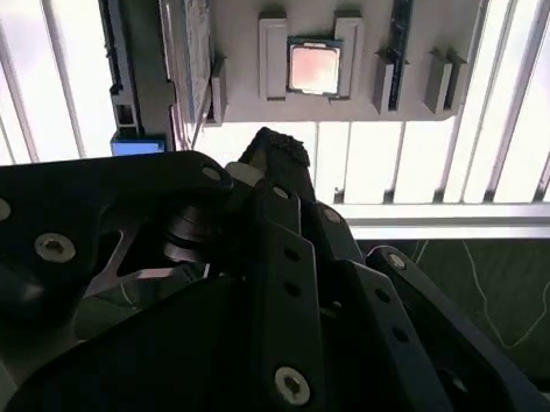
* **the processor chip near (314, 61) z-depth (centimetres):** 29.9
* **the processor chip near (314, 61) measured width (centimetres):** 3.2
